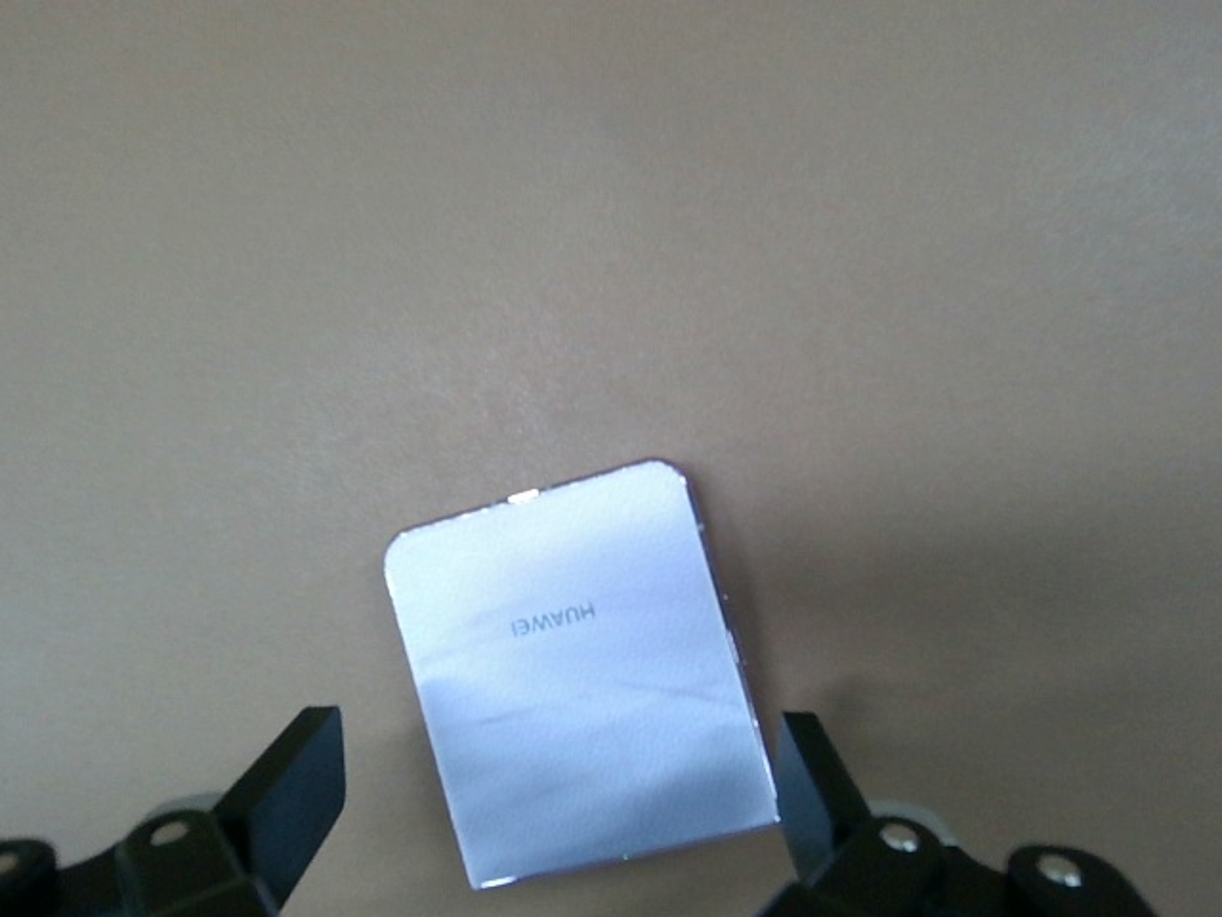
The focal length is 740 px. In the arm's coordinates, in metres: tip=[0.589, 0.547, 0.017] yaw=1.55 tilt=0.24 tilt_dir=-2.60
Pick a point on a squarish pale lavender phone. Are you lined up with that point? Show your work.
Squarish pale lavender phone: at (575, 669)
Where the gripper would land: (572, 722)
Gap right in the image ≈ 0.001 m
Gap up in the image ≈ 0.012 m
Image right, in the arm's axes = (cos(yaw), sin(yaw)) = (cos(1.55), sin(1.55)) = (0.021, 1.000)
Image up, in the arm's axes = (-sin(yaw), cos(yaw)) = (-1.000, 0.021)
Move = gap right × image right + gap up × image up = 0.001 × (0.021, 1.000) + 0.012 × (-1.000, 0.021) = (-0.012, 0.001) m
Goal = tip + move = (0.589, 0.547) + (-0.012, 0.001) = (0.577, 0.548) m
Distance to move = √((-0.012)² + 0.001²) = 0.012 m
Lined up (within 0.02 m)? 0.012 < 0.02, so yes
